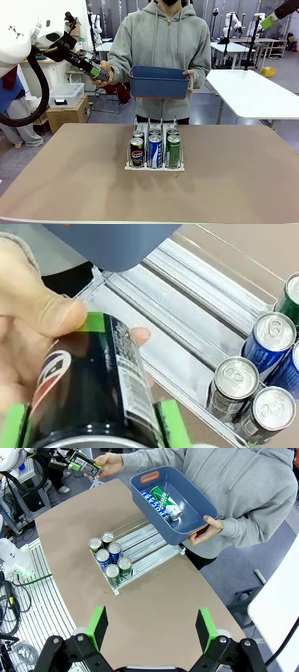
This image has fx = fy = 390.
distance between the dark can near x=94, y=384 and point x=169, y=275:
0.539 meters
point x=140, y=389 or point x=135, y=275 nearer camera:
Point x=140, y=389
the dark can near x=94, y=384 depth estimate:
0.127 meters
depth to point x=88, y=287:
0.641 meters
